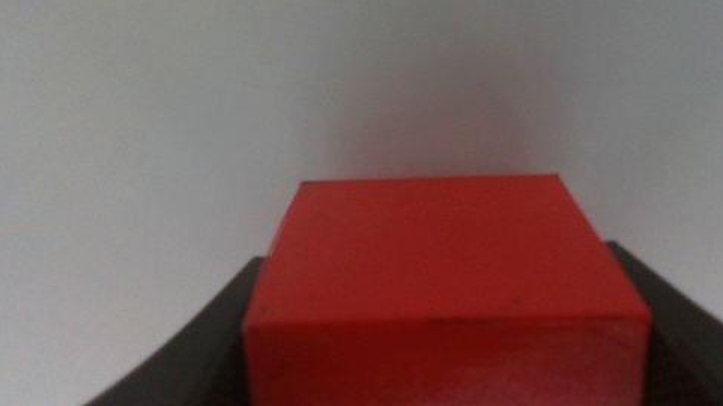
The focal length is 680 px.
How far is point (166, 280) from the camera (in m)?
0.150
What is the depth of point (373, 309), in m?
0.087
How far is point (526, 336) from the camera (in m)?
0.085
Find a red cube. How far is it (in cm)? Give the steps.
Position in the image: (445, 295)
Endpoints: (254, 290), (635, 290)
Size in the image = 635 − 254 = 381 px
Real size ≈ 5.3 cm
Distance = focal length × real size ÷ size in the image = 680 × 5.3 ÷ 381 = 9.5 cm
